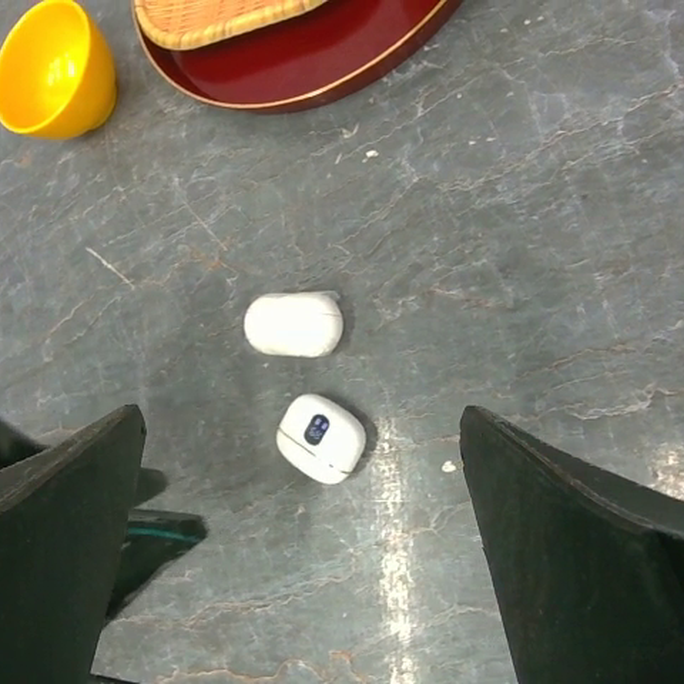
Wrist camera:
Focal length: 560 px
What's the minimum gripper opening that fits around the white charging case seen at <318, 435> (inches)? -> 2.1 in
